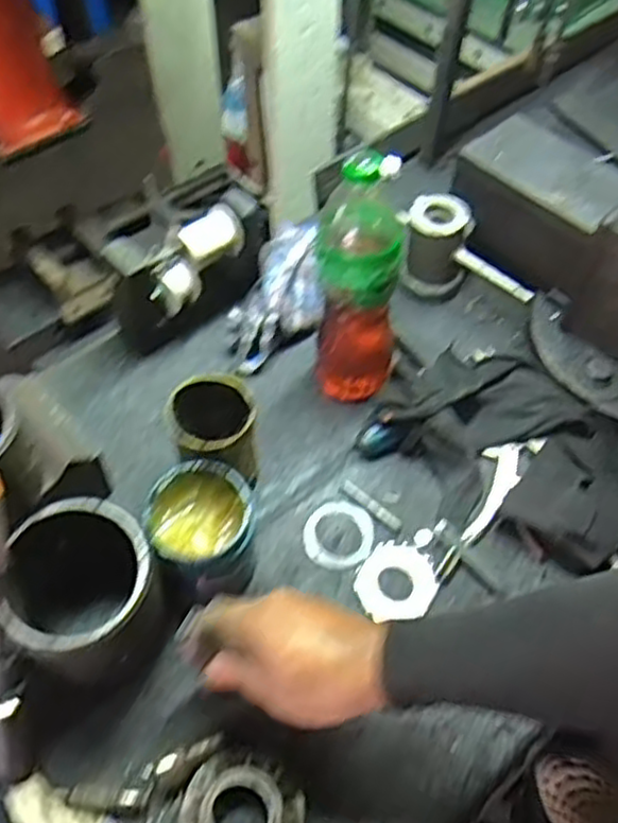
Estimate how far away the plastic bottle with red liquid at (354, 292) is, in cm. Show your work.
Edge pixels: (363, 151), (360, 403)
Actual size: about 23.5 cm
Apparent size = sqrt((363 - 360)^2 + (403 - 151)^2) = 252 px
Focal length: about 760 px
Distance = focal length * actual size / apparent size = 760 * 23.5 / 252 = 70.9 cm
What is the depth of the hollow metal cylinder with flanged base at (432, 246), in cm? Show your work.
Edge pixels: (437, 193), (437, 300)
Actual size: about 12.3 cm
Apparent size = 300 - 193 = 107 px
Distance = focal length * actual size / apparent size = 760 * 12.3 / 107 = 87.4 cm
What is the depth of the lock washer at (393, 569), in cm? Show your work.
Edge pixels: (352, 585), (440, 585)
Actual size: about 7.8 cm
Apparent size = 440 - 352 = 88 px
Distance = focal length * actual size / apparent size = 760 * 7.8 / 88 = 67.4 cm
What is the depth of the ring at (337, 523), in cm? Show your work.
Edge pixels: (302, 535), (375, 535)
Actual size: about 6.8 cm
Apparent size = 375 - 302 = 73 px
Distance = focal length * actual size / apparent size = 760 * 6.8 / 73 = 70.8 cm
